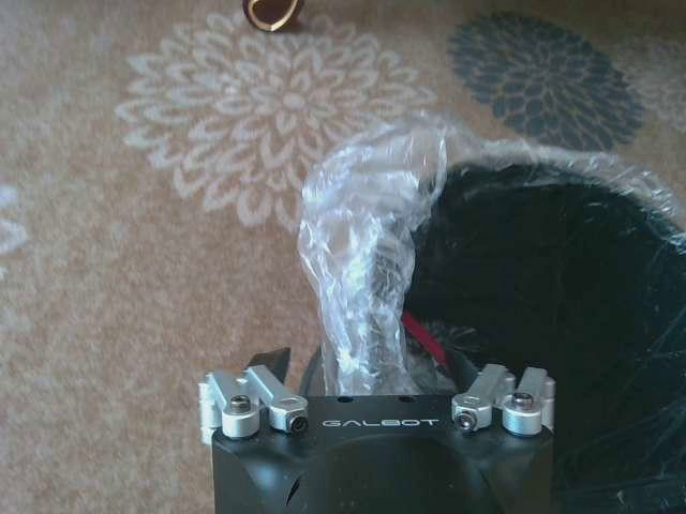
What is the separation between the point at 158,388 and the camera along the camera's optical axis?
38.8cm

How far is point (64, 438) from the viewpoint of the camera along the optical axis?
354mm

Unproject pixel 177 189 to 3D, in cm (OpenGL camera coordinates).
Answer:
(-19.6, 8.8, -49.4)

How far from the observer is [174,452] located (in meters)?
0.37

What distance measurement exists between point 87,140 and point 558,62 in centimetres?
80.4

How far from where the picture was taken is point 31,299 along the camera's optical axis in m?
0.40

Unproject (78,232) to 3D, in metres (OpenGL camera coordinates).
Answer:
(-0.281, 0.032, -0.443)

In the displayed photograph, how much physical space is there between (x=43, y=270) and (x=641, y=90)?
3.305 feet

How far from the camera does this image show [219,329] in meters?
0.42

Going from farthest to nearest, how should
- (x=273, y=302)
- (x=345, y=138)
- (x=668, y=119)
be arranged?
(x=668, y=119), (x=345, y=138), (x=273, y=302)

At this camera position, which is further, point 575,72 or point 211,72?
point 575,72

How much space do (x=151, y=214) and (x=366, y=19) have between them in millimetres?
523

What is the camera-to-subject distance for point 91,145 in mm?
499

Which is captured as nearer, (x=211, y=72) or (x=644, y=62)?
(x=211, y=72)

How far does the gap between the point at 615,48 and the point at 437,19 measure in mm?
390

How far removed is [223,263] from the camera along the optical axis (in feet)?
1.51

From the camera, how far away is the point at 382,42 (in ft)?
2.34
